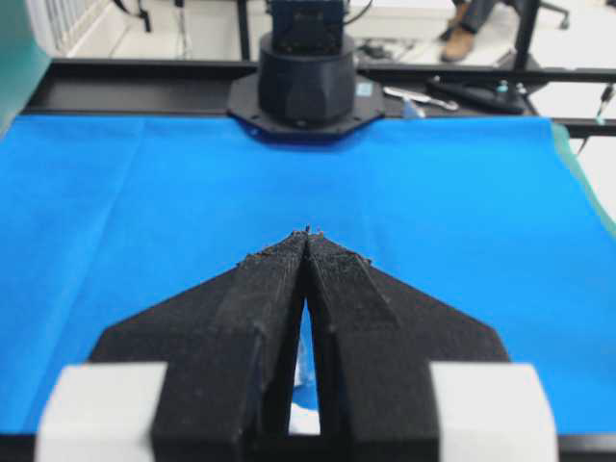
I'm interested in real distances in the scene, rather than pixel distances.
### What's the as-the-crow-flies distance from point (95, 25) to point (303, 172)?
The distance is about 9.2 feet.

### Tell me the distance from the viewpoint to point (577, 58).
Roughly 9.0 feet from the viewpoint.

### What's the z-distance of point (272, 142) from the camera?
Close to 2.5 feet.

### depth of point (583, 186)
2.3 feet from the camera.

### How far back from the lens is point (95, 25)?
10.2 feet or so.

